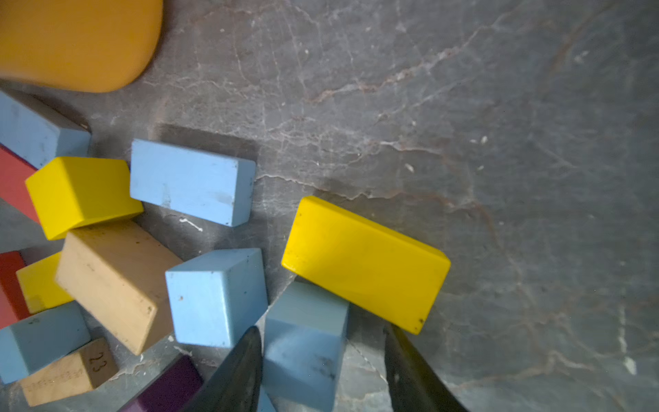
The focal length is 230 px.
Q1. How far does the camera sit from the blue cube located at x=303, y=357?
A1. Approximately 0.084 m.

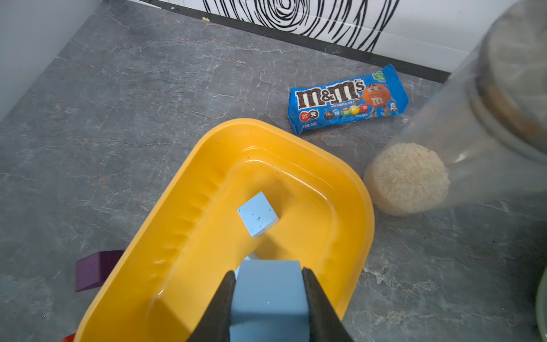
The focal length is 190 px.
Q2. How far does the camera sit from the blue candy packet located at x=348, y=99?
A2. Approximately 0.230 m.

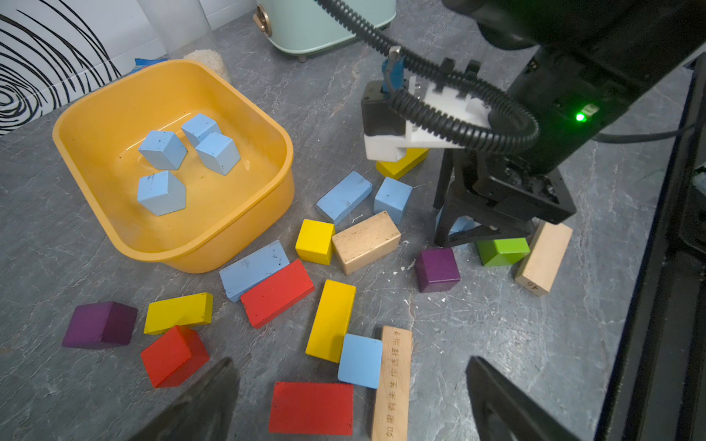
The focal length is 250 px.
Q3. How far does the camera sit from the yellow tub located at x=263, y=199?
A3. Approximately 0.217 m.

